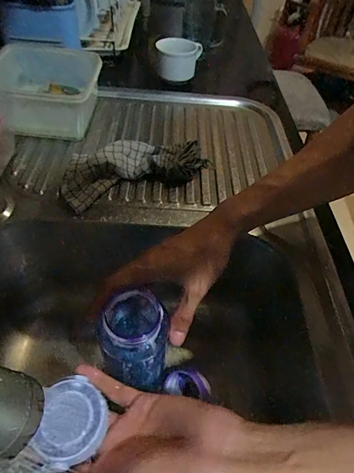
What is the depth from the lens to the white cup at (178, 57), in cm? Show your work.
Edges: (155, 48), (202, 48)
Real size across the view ≈ 9.9 cm
Size in the image = 202 − 155 = 47 px
Focal length ≈ 330 px
Distance from the camera = focal length × real size ÷ size in the image = 330 × 9.9 ÷ 47 = 69.5 cm
